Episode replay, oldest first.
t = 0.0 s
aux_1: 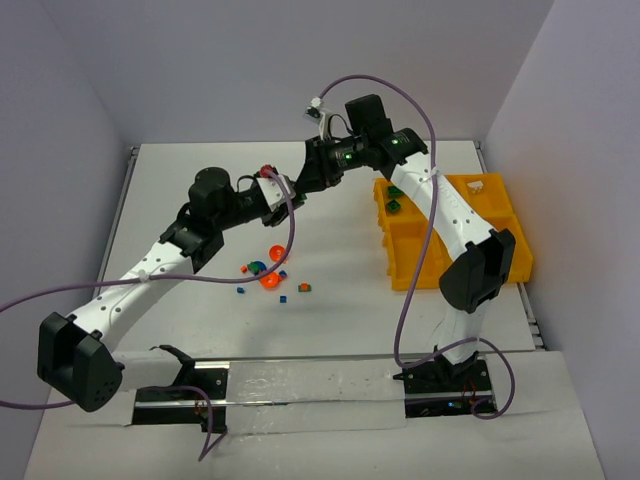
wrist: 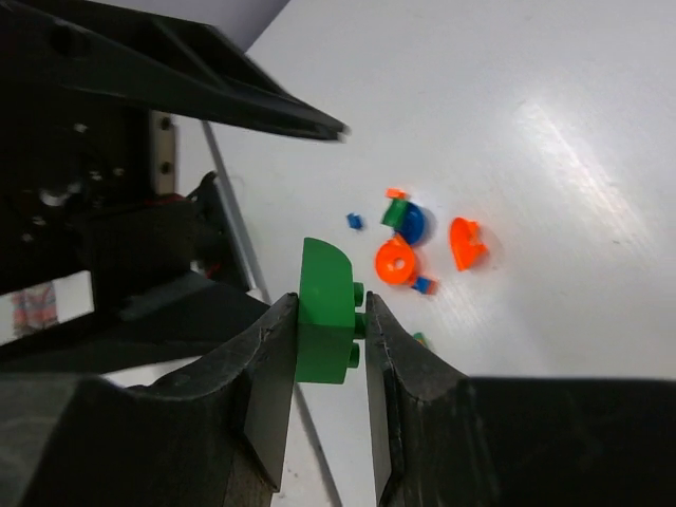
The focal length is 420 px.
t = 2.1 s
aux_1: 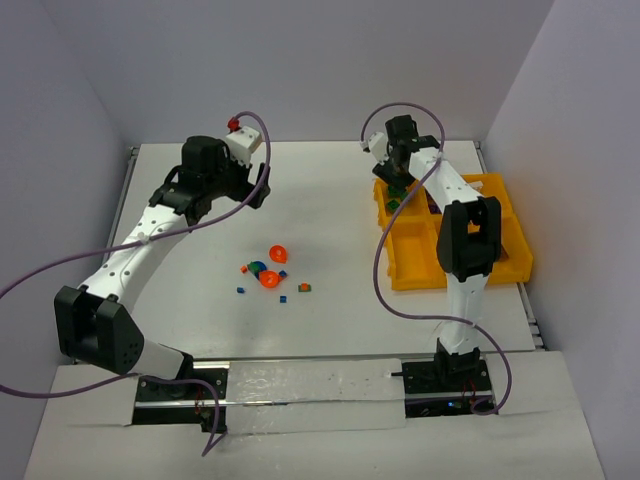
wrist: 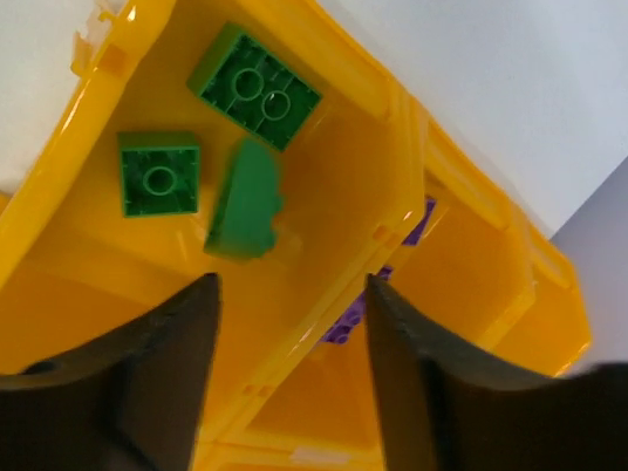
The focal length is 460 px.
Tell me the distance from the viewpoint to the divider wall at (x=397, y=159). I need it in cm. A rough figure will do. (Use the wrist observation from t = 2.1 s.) ~19 cm
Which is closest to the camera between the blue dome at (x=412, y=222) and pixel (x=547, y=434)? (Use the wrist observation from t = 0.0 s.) pixel (x=547, y=434)
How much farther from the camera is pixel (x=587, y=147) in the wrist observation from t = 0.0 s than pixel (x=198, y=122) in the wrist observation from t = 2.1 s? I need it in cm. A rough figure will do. 16 cm
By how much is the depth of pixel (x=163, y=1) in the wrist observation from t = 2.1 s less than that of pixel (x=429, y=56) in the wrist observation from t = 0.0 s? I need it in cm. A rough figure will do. 35 cm
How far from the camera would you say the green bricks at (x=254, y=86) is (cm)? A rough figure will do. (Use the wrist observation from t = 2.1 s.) ~19 cm
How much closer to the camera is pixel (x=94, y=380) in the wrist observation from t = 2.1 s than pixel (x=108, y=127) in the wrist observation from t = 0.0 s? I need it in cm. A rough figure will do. 9 cm
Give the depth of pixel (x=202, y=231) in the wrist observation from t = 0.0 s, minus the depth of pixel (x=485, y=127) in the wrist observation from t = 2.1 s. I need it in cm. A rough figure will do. 31 cm
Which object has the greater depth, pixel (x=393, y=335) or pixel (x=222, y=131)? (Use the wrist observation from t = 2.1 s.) pixel (x=222, y=131)
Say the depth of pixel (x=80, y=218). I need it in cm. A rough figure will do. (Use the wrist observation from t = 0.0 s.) ~16 cm
